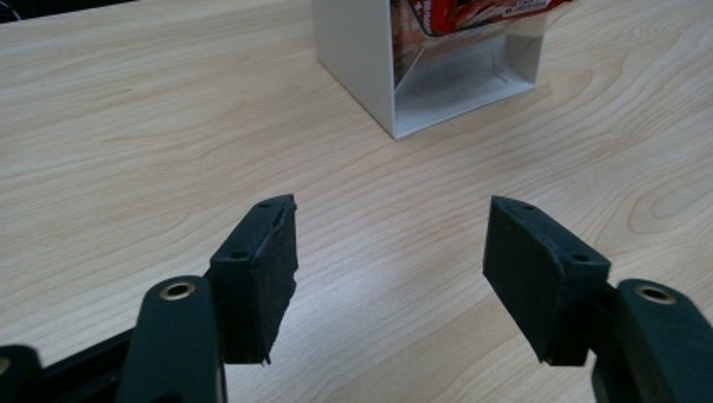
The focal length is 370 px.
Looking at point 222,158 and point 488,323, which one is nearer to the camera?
point 488,323

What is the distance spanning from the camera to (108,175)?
0.226 metres

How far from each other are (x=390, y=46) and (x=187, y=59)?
0.659 ft

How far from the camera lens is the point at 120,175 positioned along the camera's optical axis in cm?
22.6

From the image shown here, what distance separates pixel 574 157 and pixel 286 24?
0.287 m

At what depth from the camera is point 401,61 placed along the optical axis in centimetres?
22.1

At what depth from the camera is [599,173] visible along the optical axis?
233 mm

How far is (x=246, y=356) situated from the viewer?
0.074 metres

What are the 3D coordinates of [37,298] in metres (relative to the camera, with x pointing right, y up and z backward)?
(-0.153, -0.046, -0.174)

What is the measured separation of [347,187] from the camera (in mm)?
223

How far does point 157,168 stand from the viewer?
231mm

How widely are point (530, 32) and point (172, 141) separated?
0.275 metres

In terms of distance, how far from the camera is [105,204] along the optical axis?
0.211 meters

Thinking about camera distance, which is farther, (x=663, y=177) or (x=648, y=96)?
(x=648, y=96)

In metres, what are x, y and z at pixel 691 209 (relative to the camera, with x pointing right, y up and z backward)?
(0.199, -0.004, -0.215)

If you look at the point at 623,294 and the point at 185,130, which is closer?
the point at 623,294

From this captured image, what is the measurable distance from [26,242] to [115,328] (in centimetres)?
8.0
